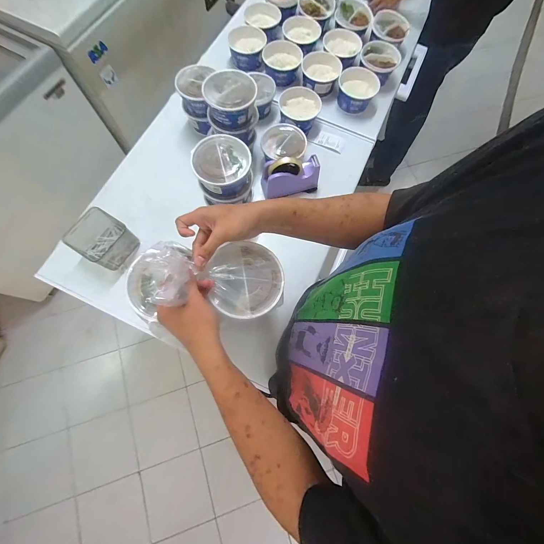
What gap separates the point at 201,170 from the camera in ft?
1.842

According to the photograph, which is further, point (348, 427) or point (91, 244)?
point (91, 244)

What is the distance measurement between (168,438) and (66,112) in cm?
161.4

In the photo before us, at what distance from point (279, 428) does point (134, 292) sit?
29.6cm

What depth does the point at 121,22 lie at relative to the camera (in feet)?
3.577

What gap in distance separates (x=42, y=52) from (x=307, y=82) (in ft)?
3.292

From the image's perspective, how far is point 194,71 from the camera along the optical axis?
2.389 feet

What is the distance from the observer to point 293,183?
0.722 m

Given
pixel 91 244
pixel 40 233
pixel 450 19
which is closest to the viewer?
pixel 91 244

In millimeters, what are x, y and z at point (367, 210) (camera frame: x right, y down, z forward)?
(150, -96, 409)

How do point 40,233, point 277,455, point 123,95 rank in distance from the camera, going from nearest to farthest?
point 277,455, point 40,233, point 123,95

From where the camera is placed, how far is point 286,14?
0.960m

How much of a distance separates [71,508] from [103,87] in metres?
1.924

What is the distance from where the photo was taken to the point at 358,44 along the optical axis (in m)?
0.885

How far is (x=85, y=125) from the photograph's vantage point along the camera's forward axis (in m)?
1.198

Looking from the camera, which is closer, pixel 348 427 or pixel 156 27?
pixel 348 427

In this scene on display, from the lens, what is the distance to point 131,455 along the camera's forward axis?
1296mm

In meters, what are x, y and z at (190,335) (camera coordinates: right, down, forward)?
(-0.106, 0.084, 0.339)

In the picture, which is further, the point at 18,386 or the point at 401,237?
the point at 18,386

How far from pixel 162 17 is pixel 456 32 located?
1.270 metres

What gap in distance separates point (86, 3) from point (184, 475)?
87.74 inches

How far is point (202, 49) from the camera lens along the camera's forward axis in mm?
1513

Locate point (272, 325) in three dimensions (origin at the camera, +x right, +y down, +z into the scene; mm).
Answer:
(2, 141, 677)
